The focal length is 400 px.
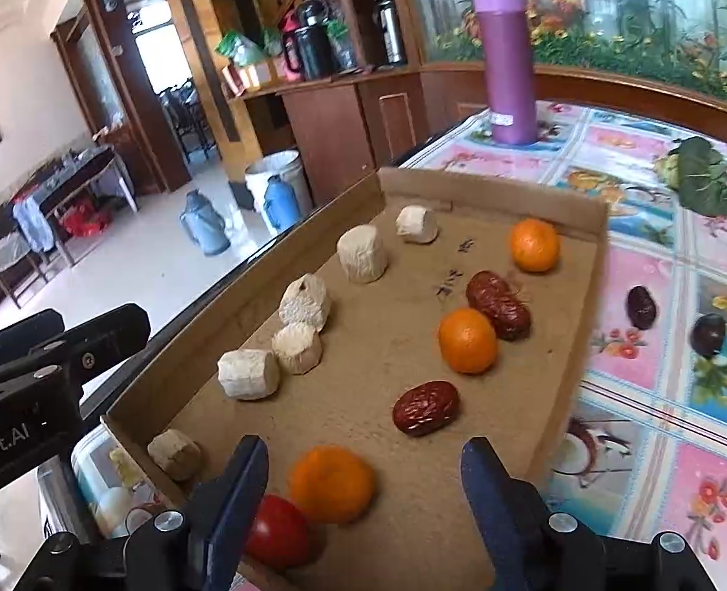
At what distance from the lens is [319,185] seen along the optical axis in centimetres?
182.9

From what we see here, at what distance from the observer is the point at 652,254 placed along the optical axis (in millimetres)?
245

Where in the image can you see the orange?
[332,483]

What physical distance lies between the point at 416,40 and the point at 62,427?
1573 mm

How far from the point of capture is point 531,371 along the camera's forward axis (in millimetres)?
192

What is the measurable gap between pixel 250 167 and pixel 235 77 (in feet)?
1.637

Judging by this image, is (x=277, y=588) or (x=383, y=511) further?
(x=383, y=511)

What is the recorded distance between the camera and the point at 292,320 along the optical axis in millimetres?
240

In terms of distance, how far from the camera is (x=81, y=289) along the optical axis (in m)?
2.318

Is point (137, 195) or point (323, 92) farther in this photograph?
point (137, 195)

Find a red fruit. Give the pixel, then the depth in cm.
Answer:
(279, 531), 13.0 cm

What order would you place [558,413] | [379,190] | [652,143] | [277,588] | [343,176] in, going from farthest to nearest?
[343,176], [652,143], [379,190], [558,413], [277,588]

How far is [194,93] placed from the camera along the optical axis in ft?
12.200

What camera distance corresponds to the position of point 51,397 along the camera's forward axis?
0.071 metres

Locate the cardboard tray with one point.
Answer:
(589, 294)

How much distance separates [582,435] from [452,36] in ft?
4.901

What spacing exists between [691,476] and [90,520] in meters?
0.327

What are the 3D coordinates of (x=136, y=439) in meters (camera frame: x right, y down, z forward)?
(-0.137, 0.083, 0.198)

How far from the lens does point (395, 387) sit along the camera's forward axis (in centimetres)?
20.2

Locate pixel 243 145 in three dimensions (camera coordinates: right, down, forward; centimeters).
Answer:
(-67.7, -87.0, 207.7)
